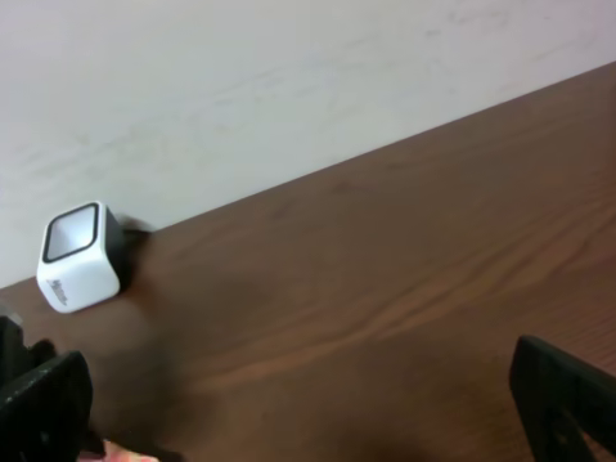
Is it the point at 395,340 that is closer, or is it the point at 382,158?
the point at 395,340

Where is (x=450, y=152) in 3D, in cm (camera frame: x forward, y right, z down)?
(52.5, 17.7, -9.8)

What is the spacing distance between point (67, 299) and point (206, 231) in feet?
0.607

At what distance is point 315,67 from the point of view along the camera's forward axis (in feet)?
1.775

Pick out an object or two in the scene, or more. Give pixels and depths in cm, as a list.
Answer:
- scanner (79, 256): 46.9 cm

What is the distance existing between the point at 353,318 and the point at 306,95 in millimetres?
335

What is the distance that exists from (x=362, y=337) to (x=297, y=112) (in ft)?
1.148

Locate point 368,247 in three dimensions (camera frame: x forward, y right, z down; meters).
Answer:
(0.413, 0.059, 0.016)

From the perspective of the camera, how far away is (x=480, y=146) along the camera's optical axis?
1.687ft

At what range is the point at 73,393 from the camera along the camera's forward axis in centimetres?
8.6

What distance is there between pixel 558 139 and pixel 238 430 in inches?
17.48

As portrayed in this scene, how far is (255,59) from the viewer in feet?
1.729

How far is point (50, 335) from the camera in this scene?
462mm

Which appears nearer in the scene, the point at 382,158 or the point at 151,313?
the point at 151,313

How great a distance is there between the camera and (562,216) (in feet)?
1.187

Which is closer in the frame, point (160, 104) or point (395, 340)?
point (395, 340)

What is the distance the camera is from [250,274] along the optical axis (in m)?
0.438

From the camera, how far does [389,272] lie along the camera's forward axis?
37.2 centimetres
